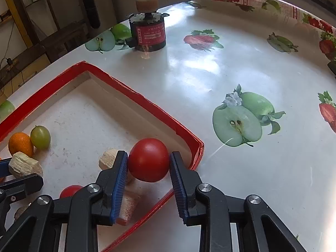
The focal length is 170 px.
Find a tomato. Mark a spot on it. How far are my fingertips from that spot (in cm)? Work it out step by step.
Where the fingertips would meet: pixel (148, 159), depth ≈ 12.9 cm
Tomato: pixel (148, 160), depth ≈ 11.2 cm
Forward = object depth - fingertip depth = 11.2 - 12.9 = -1.7 cm
Right of the fingertips ≈ 0.0 cm
Down from the fingertips ≈ -0.4 cm
Straight-line distance = √(forward² + right² + down²) = √((-1.7)² + 0.0² + (-0.4)²) = 1.7 cm
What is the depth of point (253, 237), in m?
0.043
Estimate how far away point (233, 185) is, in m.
0.129
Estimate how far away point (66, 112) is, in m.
0.207
